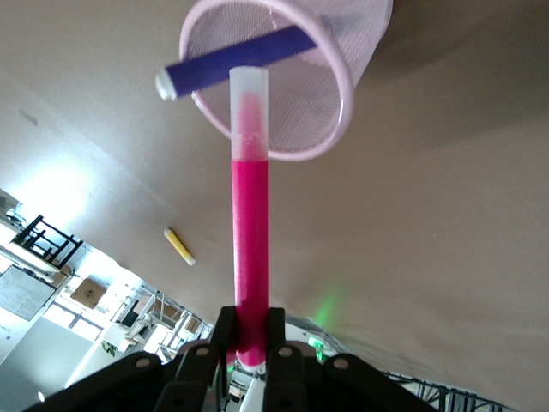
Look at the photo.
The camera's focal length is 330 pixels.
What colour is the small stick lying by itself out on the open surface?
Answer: Yellow with a pale end
Is the spot near (x=241, y=58) nearer than 30 centimetres to the camera or not? Reply YES or NO.
Answer: YES
please estimate depth for the spot at pixel (x=287, y=21)
Answer: about 16.6 centimetres
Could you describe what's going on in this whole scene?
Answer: A dark gripper is holding a bright marker-like stick upright above a plain brownish surface. A pale pink mesh cup lies beyond it with a dark blue stick across its opening, and a small yellow stick lies nearby. The view is tilted, with a bright room containing boxes and furniture in the background.
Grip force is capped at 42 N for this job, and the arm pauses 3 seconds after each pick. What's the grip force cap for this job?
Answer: 42 N
Work out how far the spot at pixel (x=63, y=187) is from the spot at pixel (x=514, y=218).
Answer: about 79.7 centimetres
What depth would a depth sensor at the camera report for the spot at pixel (x=491, y=235)?
Answer: about 29.0 centimetres
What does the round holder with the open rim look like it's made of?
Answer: It seems to be made of mesh, perhaps metal wire, with a smooth rim.
